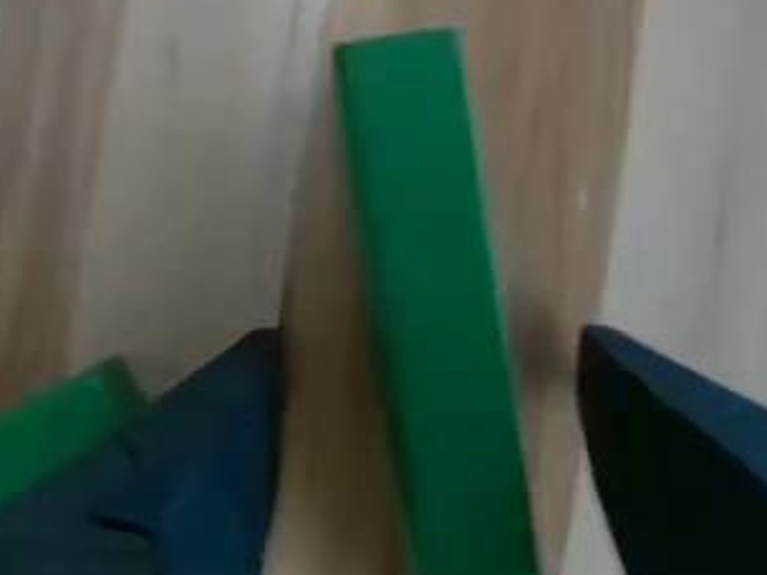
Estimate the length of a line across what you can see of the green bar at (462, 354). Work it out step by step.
Physical size ~ 1.5 cm
Edge pixels: (379, 367), (509, 347)
Apparent size = sqrt((509 - 379)**2 + (367 - 347)**2) = 132 px
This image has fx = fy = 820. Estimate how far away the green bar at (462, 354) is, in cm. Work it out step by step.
Depth = focal length * physical size / apparent size = 820 * 1.5 / 132 = 9.3 cm
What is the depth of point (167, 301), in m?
0.110
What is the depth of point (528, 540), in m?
0.094
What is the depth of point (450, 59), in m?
0.096
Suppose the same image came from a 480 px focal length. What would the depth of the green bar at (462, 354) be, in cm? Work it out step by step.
Depth = focal length * physical size / apparent size = 480 * 1.5 / 132 = 5.5 cm
